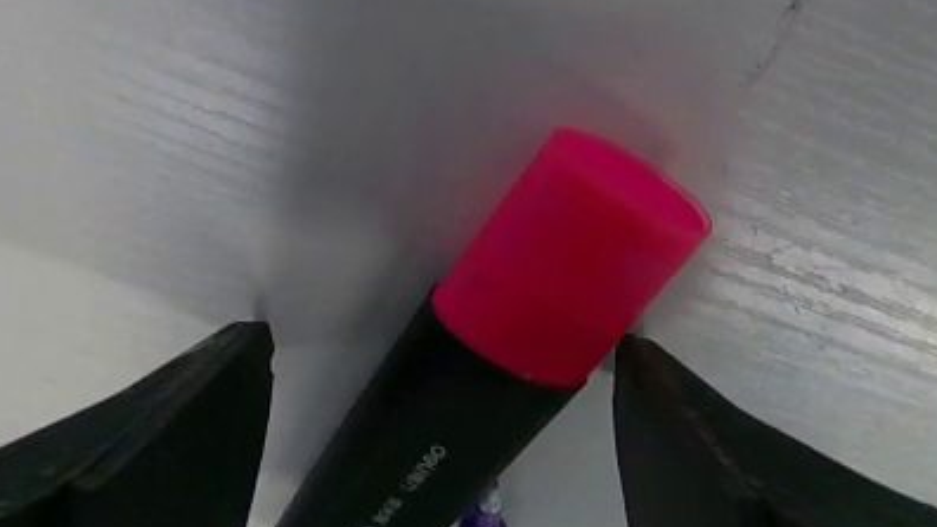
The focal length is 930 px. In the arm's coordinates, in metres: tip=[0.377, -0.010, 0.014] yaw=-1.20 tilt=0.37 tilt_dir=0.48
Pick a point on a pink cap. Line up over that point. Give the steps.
Pink cap: pixel (569, 249)
Where the gripper would land: (435, 350)
Gap right in the picture ≈ 0.019 m
Gap up in the picture ≈ 0.027 m
Picture right, in the arm's axes = (cos(yaw), sin(yaw)) = (cos(-1.20), sin(-1.20)) = (0.362, -0.932)
Picture up, in the arm's axes = (-sin(yaw), cos(yaw)) = (0.932, 0.362)
Move = gap right * picture right + gap up * picture up = 0.019 * (0.362, -0.932) + 0.027 * (0.932, 0.362) = (0.032, -0.008) m
New position = tip + move = (0.377, -0.010) + (0.032, -0.008) = (0.409, -0.018) m
Distance to move = sqrt(0.032^2 + (-0.008)^2) = 0.033 m
Already lined up (within 0.02 m)? 0.033 >= 0.02, so no
